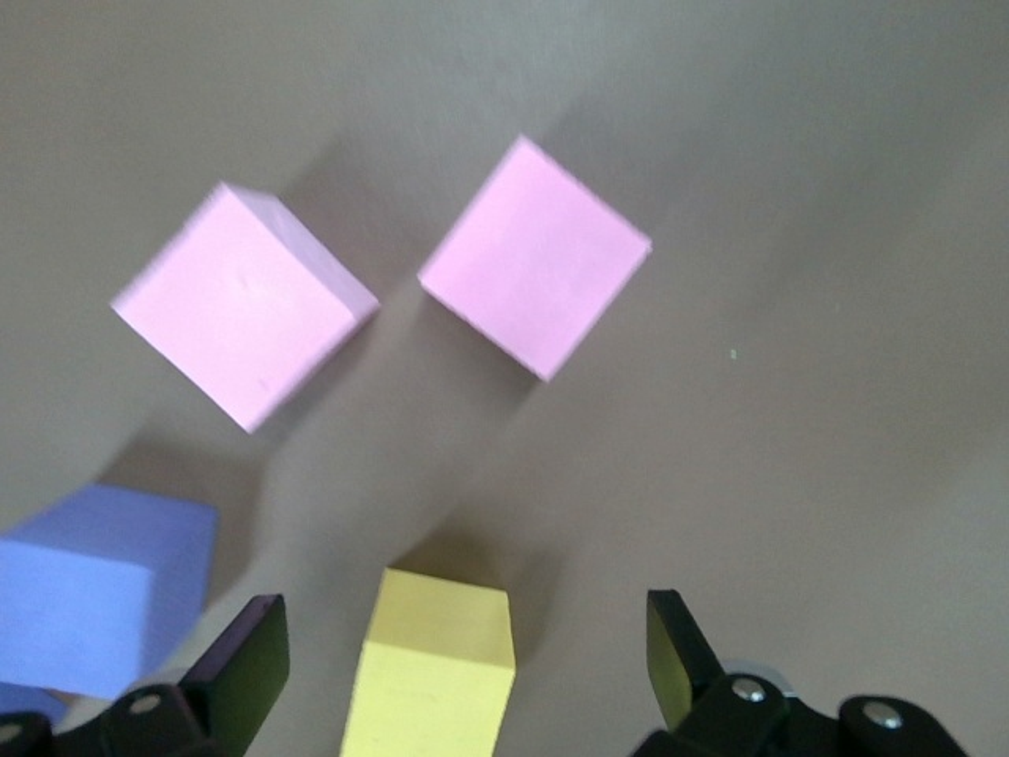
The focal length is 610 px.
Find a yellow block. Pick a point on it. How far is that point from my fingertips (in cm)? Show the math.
Where the fingertips would meet: at (468, 603), depth ≈ 16.4 cm
Yellow block: at (434, 671), depth ≈ 24.3 cm
Ahead = object depth - fingertip depth = 24.3 - 16.4 = 7.9 cm
Right of the fingertips ≈ -1.9 cm
Down from the fingertips ≈ 5.6 cm
Straight-line distance = √(ahead² + right² + down²) = √(7.9² + (-1.9)² + 5.6²) = 9.9 cm
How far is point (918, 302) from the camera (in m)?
0.288
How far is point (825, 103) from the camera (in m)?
0.267
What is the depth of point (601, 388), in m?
0.288
